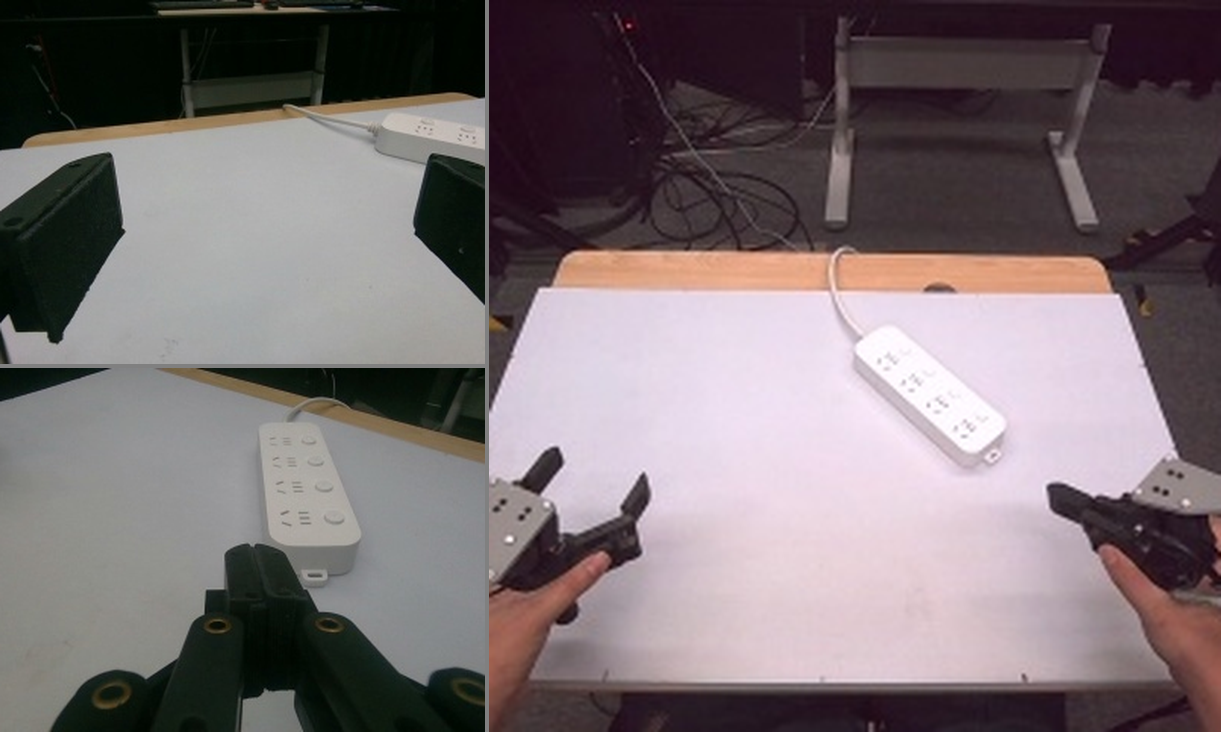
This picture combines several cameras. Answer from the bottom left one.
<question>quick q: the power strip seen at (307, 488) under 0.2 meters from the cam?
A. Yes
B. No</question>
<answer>B. No</answer>
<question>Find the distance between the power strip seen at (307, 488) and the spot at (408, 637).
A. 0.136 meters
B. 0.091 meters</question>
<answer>A. 0.136 meters</answer>
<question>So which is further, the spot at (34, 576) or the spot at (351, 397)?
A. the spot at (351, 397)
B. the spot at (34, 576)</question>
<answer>A. the spot at (351, 397)</answer>
